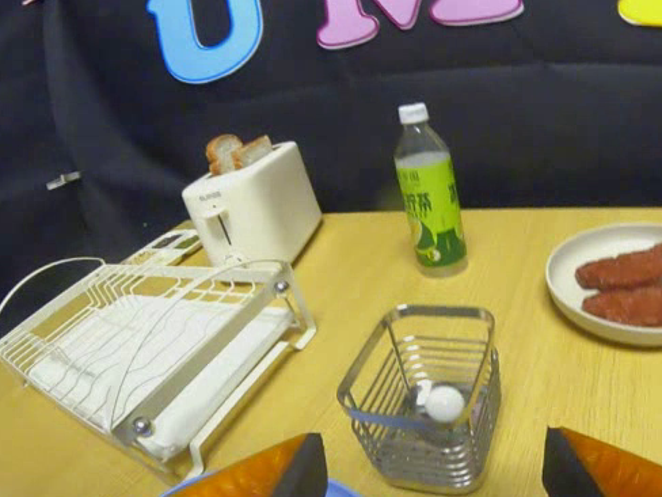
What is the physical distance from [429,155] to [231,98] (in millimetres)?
547

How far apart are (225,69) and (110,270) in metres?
0.48

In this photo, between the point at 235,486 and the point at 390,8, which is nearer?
the point at 235,486

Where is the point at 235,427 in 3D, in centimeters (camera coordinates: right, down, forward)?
(-9.1, 17.3, 35.2)

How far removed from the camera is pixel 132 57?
0.89 metres

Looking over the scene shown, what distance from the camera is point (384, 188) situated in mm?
789

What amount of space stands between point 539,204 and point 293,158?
41.3 cm

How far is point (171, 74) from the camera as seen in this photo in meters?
0.86

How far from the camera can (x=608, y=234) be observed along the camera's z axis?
425mm

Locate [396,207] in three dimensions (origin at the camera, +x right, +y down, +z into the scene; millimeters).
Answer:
(117, -86, 797)

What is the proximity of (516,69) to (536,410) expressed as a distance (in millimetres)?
574

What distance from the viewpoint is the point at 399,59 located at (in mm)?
662

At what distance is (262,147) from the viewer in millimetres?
672

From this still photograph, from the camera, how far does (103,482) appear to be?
313mm

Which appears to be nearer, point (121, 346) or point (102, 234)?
point (121, 346)

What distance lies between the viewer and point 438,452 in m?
0.22

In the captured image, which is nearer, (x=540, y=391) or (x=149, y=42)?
(x=540, y=391)

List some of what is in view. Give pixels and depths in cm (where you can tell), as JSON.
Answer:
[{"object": "cream toaster", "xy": [251, 211], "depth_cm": 57.1}, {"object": "small wire basket", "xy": [425, 414]}, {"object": "white wire dish rack", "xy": [153, 353]}, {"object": "green-labelled bottle", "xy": [429, 193], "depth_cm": 45.1}, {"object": "cream plate", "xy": [567, 299]}]
